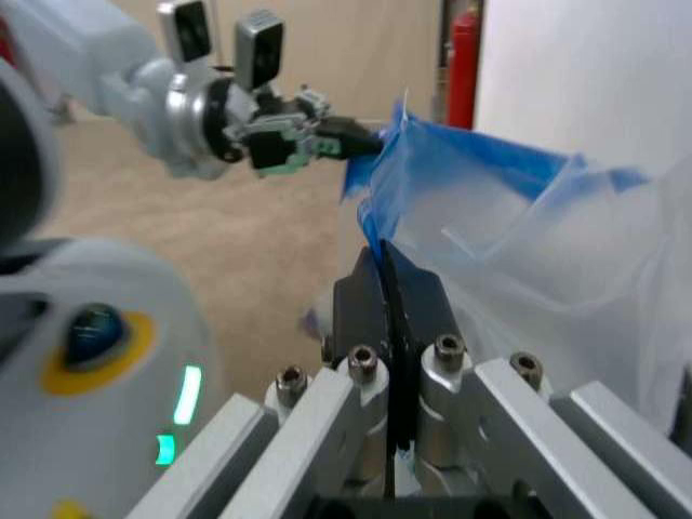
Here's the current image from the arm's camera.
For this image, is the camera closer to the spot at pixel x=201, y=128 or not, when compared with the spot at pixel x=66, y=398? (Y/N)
N.
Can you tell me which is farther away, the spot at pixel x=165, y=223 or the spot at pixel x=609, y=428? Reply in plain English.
The spot at pixel x=165, y=223 sits farther back.
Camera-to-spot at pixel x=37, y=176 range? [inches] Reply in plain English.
Maybe 11.8 inches.
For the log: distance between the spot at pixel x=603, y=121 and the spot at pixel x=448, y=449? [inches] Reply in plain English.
Straight line: 25.9 inches.
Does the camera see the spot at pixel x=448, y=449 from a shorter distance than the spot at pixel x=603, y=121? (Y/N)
Y.
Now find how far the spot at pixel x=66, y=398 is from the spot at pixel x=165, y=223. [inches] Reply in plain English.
Around 39.9 inches, point to point.
